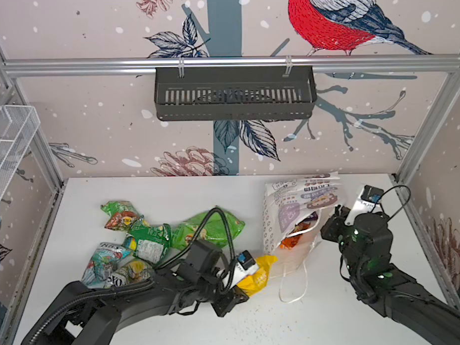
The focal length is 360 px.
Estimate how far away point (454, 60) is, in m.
0.928
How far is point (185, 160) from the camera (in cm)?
121.3
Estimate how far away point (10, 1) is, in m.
0.839
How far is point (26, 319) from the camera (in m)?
0.924
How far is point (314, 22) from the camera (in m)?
0.896
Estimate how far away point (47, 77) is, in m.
1.001
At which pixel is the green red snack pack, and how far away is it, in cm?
(122, 214), 105.6 cm
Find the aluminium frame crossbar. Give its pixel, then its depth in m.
(11, 66), 0.934 m
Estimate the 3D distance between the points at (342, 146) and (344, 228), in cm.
52.5
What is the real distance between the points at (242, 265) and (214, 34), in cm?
58.8
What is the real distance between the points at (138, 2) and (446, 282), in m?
1.112
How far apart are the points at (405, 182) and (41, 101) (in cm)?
119.9
